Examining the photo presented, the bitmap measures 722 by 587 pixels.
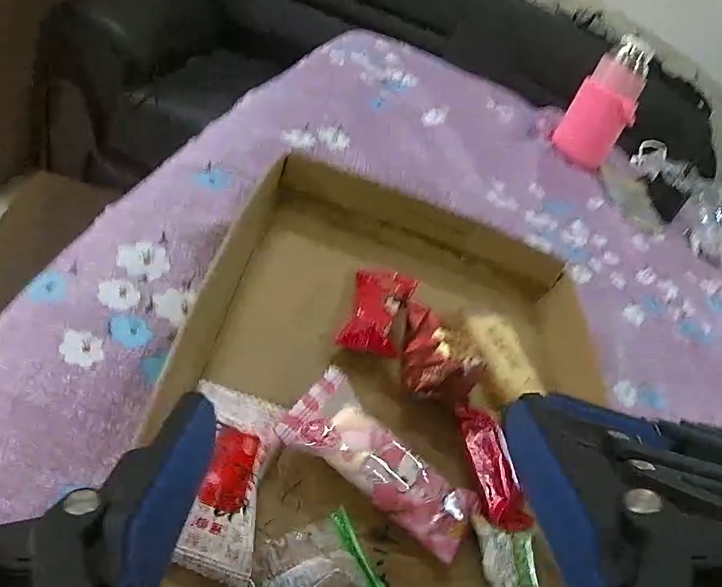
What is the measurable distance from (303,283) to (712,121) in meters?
1.98

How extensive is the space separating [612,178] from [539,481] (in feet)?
2.02

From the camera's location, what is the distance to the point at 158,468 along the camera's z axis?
0.272 ft

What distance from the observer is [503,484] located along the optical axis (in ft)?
0.66

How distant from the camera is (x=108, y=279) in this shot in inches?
8.35

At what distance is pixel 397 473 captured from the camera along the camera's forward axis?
0.18 m

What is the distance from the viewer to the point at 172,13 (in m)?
1.10

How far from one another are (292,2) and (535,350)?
1358 millimetres

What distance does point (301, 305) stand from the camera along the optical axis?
0.25 m

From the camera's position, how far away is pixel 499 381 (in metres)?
0.26

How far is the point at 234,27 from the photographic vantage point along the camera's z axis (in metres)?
1.27

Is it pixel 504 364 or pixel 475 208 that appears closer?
pixel 504 364

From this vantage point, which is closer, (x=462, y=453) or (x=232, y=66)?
(x=462, y=453)

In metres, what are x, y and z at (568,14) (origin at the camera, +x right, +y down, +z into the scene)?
(0.706, -0.934, 1.389)

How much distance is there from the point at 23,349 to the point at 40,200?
0.55 metres

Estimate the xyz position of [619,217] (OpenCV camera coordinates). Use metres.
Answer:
(0.301, -0.086, 0.521)

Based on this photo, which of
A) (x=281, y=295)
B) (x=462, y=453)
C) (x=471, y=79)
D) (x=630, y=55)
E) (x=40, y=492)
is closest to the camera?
(x=40, y=492)

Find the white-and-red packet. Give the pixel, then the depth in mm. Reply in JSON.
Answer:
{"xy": [222, 493], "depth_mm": 157}

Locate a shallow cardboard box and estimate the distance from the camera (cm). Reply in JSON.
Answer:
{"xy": [214, 282], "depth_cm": 20.6}

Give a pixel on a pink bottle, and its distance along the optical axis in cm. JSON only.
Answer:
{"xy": [603, 104], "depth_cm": 53.7}
